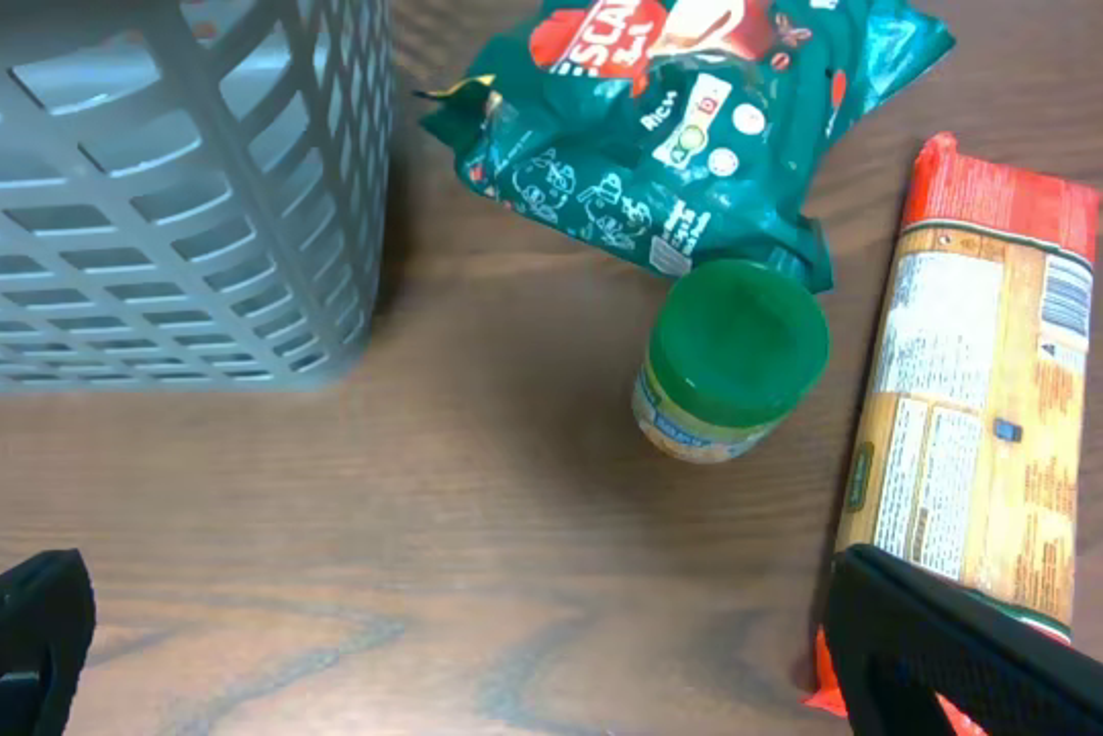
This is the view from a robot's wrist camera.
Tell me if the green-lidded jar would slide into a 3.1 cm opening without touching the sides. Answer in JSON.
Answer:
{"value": false}
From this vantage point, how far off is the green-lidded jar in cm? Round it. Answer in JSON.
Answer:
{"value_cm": 26}
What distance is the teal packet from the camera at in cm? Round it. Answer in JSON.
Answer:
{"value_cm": 32}
